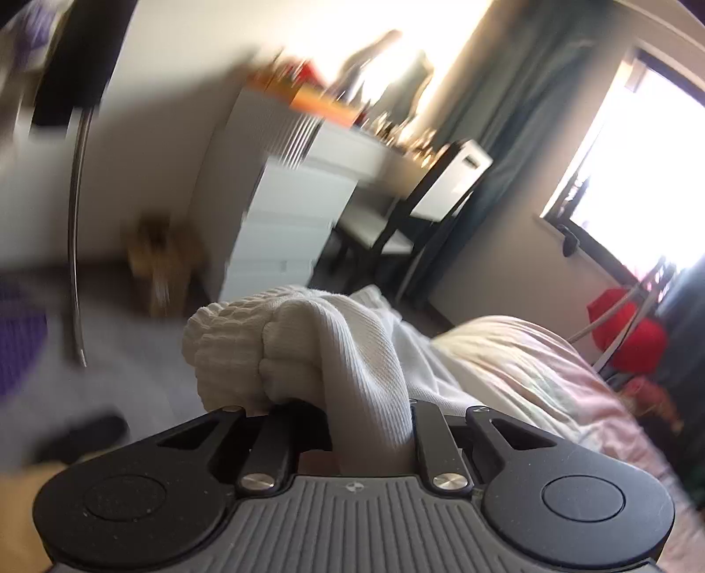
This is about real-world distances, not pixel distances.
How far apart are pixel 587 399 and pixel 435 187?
0.95 metres

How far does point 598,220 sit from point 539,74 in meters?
0.96

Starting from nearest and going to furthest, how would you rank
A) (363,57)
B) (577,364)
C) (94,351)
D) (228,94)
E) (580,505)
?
(580,505) < (577,364) < (94,351) < (228,94) < (363,57)

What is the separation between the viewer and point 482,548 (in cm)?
4.1

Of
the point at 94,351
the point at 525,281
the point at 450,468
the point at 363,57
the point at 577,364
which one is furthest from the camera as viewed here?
the point at 525,281

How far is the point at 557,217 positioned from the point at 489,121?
2.290 ft

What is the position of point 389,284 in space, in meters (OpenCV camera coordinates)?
(0.178, -0.114, 1.723)

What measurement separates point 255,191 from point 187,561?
2.962 feet

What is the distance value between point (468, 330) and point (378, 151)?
0.76m

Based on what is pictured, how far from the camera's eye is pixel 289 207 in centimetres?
94.3

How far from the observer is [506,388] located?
0.37 metres

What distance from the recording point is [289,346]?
9.3cm

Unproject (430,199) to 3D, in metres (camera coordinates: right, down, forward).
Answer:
(0.291, -0.421, 1.216)

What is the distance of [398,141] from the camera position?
4.945ft

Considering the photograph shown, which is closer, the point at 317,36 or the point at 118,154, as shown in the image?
the point at 118,154

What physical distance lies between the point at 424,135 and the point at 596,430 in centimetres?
159.1

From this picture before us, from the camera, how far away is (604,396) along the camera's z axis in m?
0.48

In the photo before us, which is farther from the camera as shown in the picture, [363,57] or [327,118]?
[363,57]

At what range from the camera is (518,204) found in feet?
5.45

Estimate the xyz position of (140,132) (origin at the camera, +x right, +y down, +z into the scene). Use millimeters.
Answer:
(-748, -604, 835)

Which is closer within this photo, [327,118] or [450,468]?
[450,468]

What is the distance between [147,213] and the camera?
102.6cm

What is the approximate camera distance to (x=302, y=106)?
0.80m
